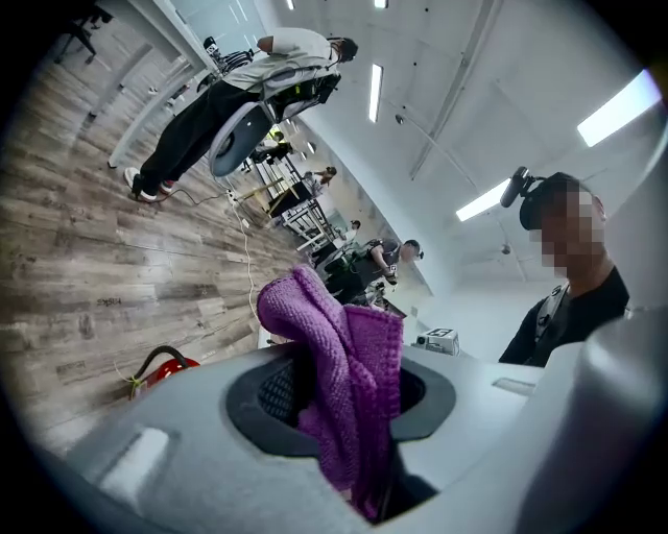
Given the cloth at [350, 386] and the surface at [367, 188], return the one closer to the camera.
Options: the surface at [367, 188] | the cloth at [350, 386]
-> the cloth at [350, 386]
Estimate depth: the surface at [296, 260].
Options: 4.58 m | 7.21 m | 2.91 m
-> 2.91 m
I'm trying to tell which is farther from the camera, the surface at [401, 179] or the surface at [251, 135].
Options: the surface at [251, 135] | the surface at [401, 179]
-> the surface at [401, 179]
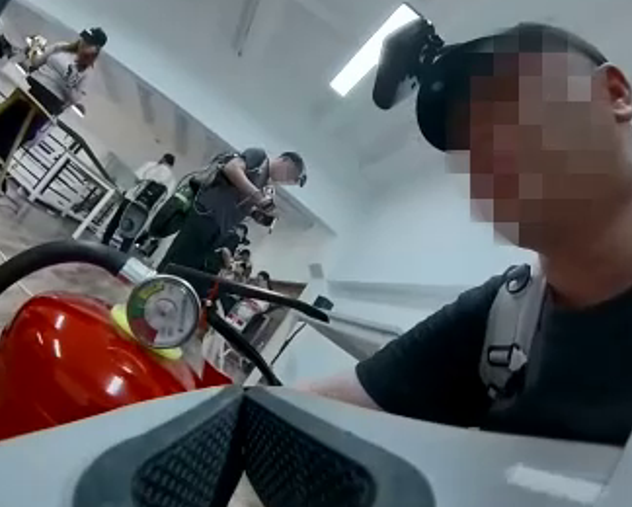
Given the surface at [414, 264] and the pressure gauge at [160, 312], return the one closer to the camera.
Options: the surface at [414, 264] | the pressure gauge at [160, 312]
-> the pressure gauge at [160, 312]
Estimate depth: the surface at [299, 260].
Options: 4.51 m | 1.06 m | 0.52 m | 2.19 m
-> 4.51 m
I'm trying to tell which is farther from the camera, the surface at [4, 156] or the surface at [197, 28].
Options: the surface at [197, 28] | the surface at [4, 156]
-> the surface at [197, 28]
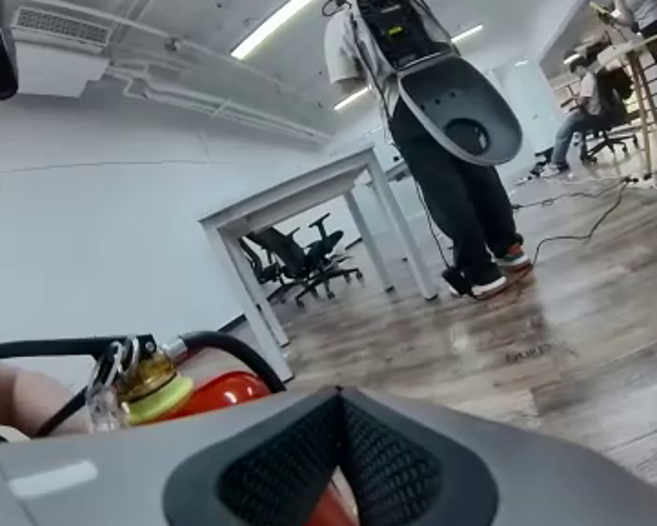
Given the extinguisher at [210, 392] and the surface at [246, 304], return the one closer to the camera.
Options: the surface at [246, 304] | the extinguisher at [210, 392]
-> the extinguisher at [210, 392]
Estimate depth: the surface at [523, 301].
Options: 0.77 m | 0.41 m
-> 0.77 m
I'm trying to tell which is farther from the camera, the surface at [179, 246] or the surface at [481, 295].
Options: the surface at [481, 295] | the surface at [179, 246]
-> the surface at [179, 246]
